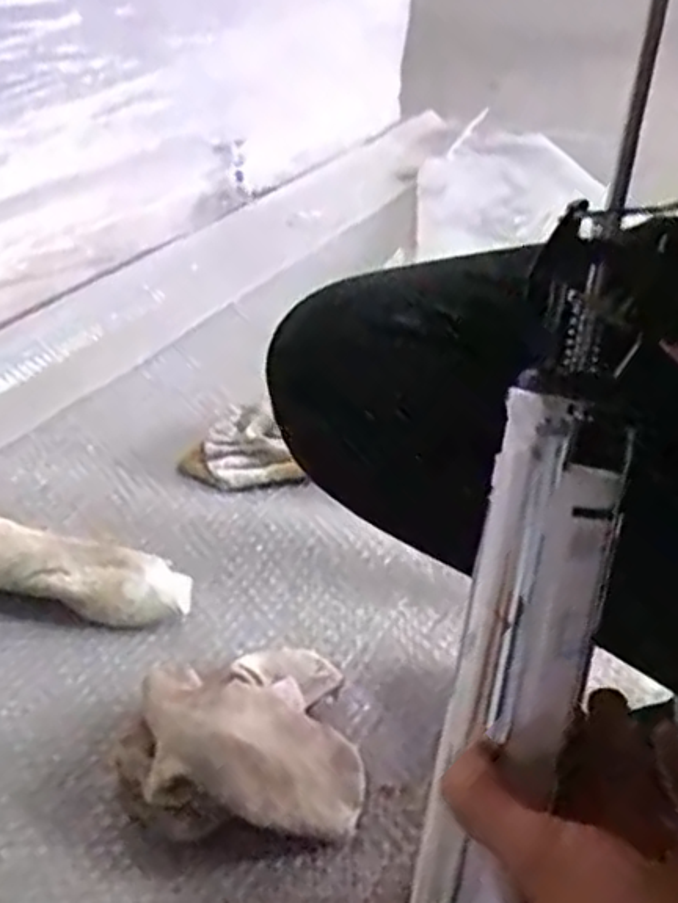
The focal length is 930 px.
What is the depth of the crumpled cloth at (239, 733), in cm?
60.7
